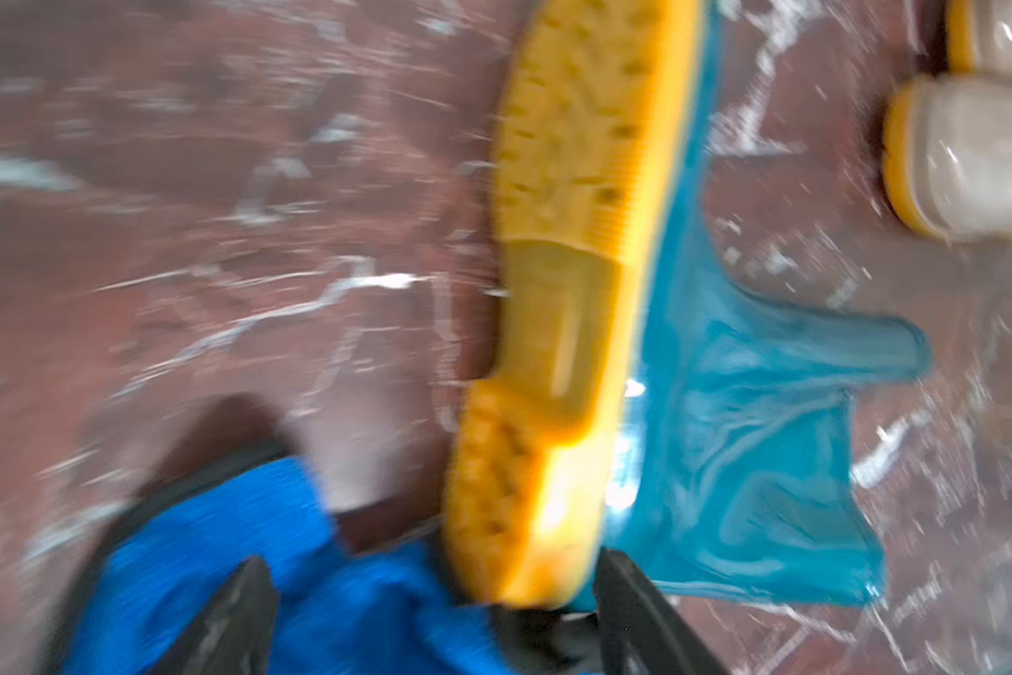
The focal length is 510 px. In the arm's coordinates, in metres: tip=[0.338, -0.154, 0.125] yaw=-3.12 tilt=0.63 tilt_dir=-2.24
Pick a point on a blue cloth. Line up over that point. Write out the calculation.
Blue cloth: at (385, 661)
Spot straight below the gripper: (311, 427)
Gap right in the picture ≈ 0.015 m
Gap up in the picture ≈ -0.062 m
Picture right, in the arm's axes = (cos(yaw), sin(yaw)) = (cos(-3.12), sin(-3.12)) = (-1.000, -0.022)
Picture up, in the arm's axes = (-sin(yaw), cos(yaw)) = (0.022, -1.000)
Move = gap right * picture right + gap up * picture up = 0.015 * (-1.000, -0.022) + (-0.062) * (0.022, -1.000) = (-0.016, 0.062) m
Goal = tip + move = (0.338, -0.154) + (-0.016, 0.062) = (0.322, -0.092) m
Length of the move = sqrt((-0.016)^2 + 0.062^2) = 0.064 m
Lined up before moving (within 0.02 m)? 0.064 >= 0.02, so no
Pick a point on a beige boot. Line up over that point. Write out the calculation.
Beige boot: at (1003, 161)
Spot straight below the gripper: (311, 427)
Gap right in the picture ≈ 0.385 m
Gap up in the picture ≈ 0.115 m
Picture right, in the arm's axes = (cos(yaw), sin(yaw)) = (cos(-3.12), sin(-3.12)) = (-1.000, -0.022)
Picture up, in the arm's axes = (-sin(yaw), cos(yaw)) = (0.022, -1.000)
Move = gap right * picture right + gap up * picture up = 0.385 * (-1.000, -0.022) + 0.115 * (0.022, -1.000) = (-0.382, -0.123) m
Goal = tip + move = (0.338, -0.154) + (-0.382, -0.123) = (-0.044, -0.277) m
Length of the move = sqrt((-0.382)^2 + (-0.123)^2) = 0.401 m
Lined up before moving (within 0.02 m)? 0.401 >= 0.02, so no
